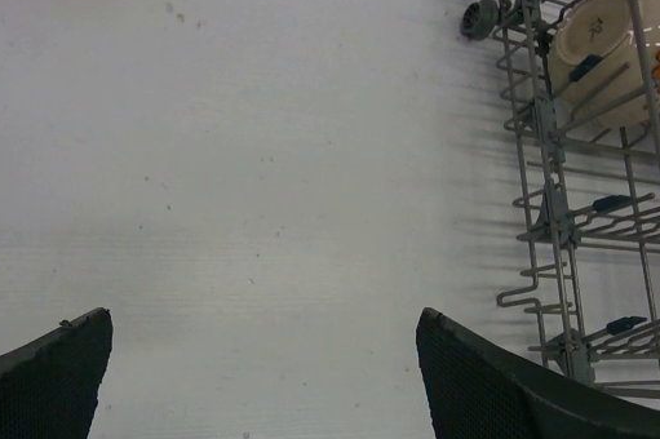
fingers to the white bowl at [597, 27] how far
(Unit: centimeters) Answer in JSON.

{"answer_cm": 39.3}

